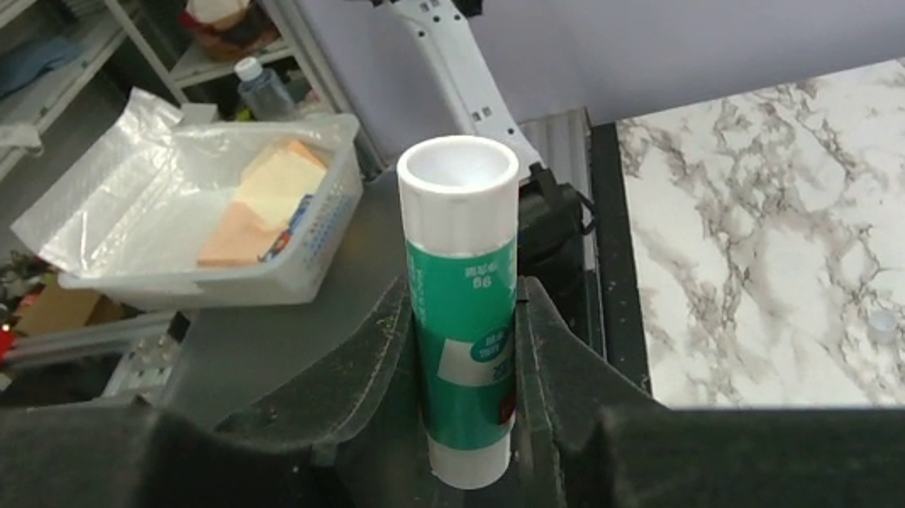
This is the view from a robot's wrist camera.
Q: How wide does the hand have to open to take the glue stick?
a: 2.9 centimeters
b: 4.9 centimeters
c: 1.7 centimeters
A: c
Q: Range to the glue stick?
a: 15.2 centimeters
b: 10.5 centimeters
A: b
